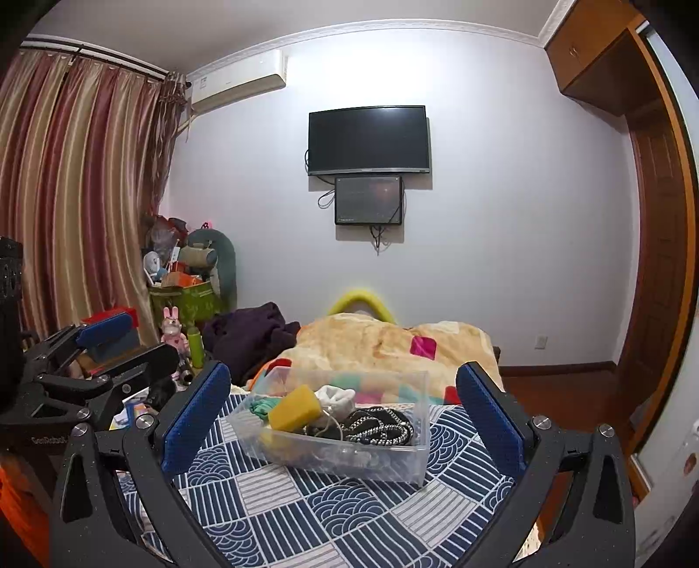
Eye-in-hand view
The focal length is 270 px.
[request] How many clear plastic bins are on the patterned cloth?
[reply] There is one clear plastic bin on the cloth.
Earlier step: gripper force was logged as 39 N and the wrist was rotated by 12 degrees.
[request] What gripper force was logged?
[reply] 39 N
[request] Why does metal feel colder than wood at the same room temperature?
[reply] Metal conducts heat away from your skin faster than wood does.
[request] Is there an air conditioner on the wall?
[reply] Yes, a white air conditioner is mounted high on the wall.
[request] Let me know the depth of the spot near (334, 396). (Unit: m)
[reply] 0.36 m
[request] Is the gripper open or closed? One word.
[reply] Open
